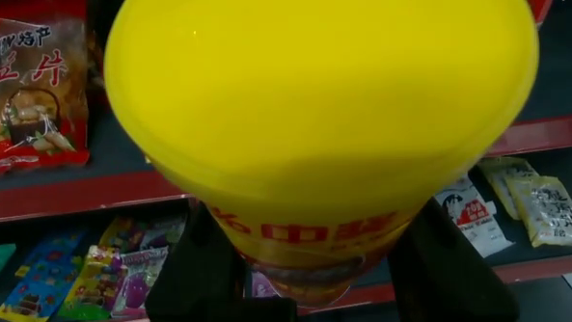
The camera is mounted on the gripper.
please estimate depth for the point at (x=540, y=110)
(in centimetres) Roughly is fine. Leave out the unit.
38
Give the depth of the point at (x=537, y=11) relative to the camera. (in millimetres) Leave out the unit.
435
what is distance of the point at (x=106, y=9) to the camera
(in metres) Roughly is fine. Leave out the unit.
0.53
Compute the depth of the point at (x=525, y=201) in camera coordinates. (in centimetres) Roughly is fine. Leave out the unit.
74
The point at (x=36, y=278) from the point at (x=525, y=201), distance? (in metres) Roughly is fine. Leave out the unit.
1.15
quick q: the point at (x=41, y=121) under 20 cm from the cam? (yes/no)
No.
